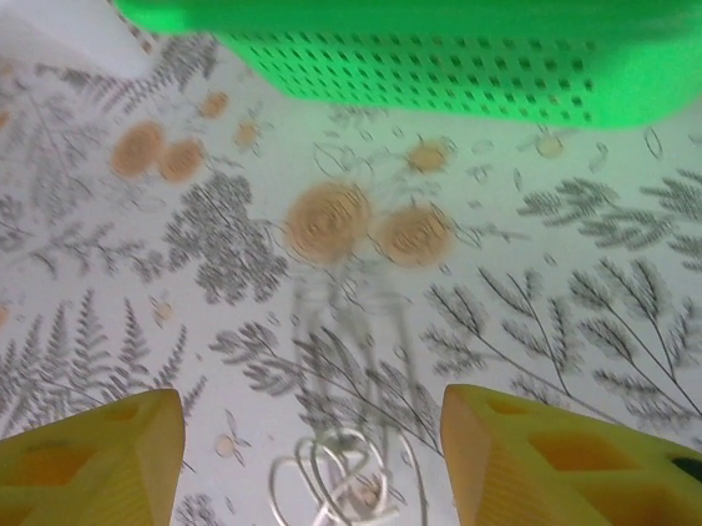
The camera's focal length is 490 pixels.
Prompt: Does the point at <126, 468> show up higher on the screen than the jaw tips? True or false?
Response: False.

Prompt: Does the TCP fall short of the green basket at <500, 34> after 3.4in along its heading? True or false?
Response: False.

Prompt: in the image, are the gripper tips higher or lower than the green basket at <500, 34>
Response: The gripper tips are lower in the image.

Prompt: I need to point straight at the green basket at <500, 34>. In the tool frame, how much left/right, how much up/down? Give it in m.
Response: Go 0.046m to the right and 0.064m up.

